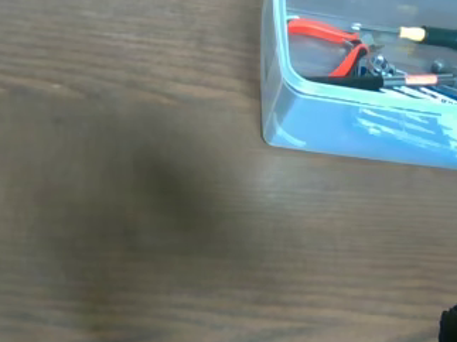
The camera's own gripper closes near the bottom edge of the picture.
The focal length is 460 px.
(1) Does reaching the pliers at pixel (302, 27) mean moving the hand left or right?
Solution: right
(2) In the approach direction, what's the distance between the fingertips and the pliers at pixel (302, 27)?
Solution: 371 mm
